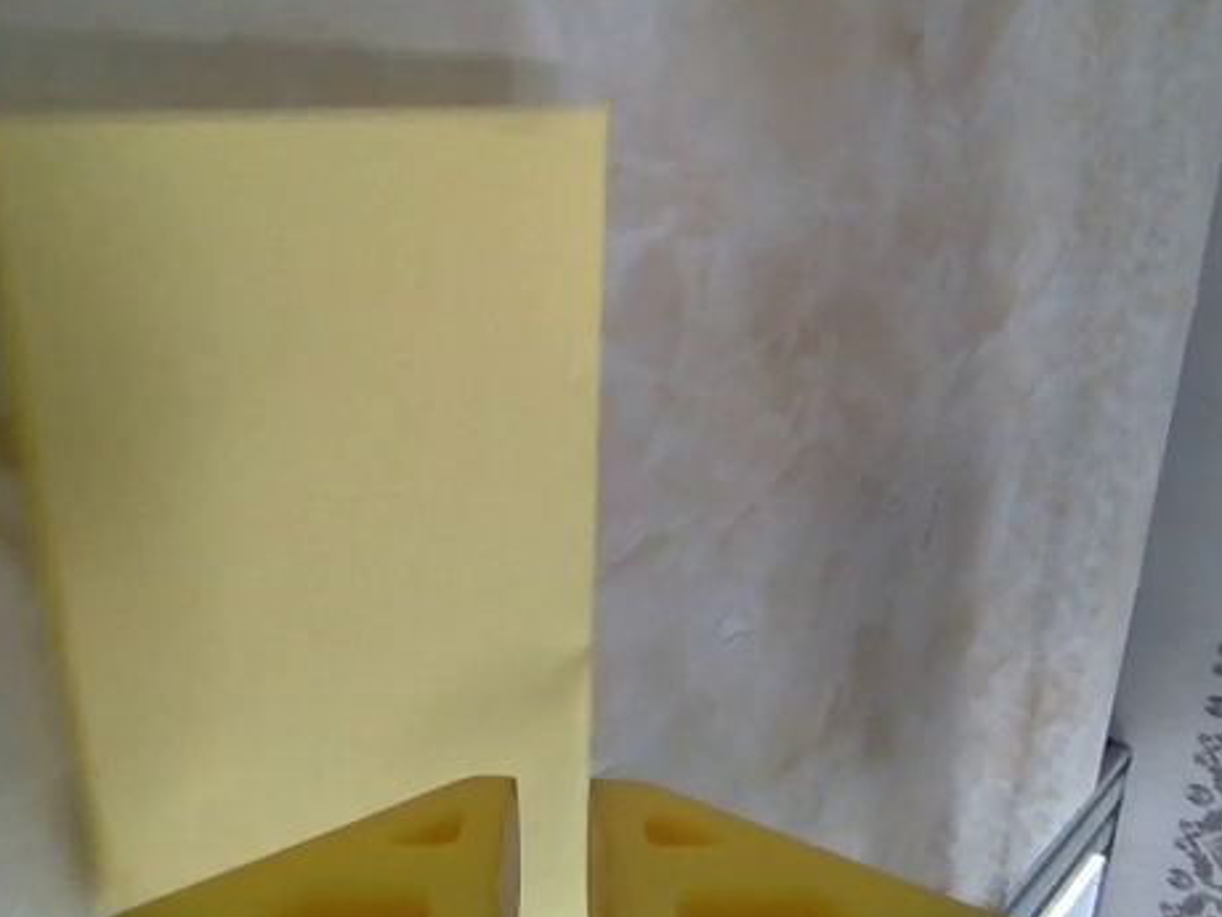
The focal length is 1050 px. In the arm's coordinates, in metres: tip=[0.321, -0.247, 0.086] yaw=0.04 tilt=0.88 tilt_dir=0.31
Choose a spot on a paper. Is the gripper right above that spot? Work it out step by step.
Paper: pixel (298, 466)
Where the gripper would land: (152, 617)
Gap right in the picture ~ 0.022 m
Gap up in the picture ~ 0.017 m
Picture right, in the arm's axes = (cos(yaw), sin(yaw)) = (cos(0.04), sin(0.04)) = (0.999, 0.040)
Picture up, in the arm's axes = (-sin(yaw), cos(yaw)) = (-0.040, 0.999)
Move = gap right * picture right + gap up * picture up = 0.022 * (0.999, 0.040) + 0.017 * (-0.040, 0.999) = (0.021, 0.018) m
Goal = tip + move = (0.321, -0.247) + (0.021, 0.018) = (0.342, -0.229) m
Length of the move = sqrt(0.021**2 + 0.018**2) = 0.028 m
Lined up (within 0.02 m)? 0.028 >= 0.02, so no
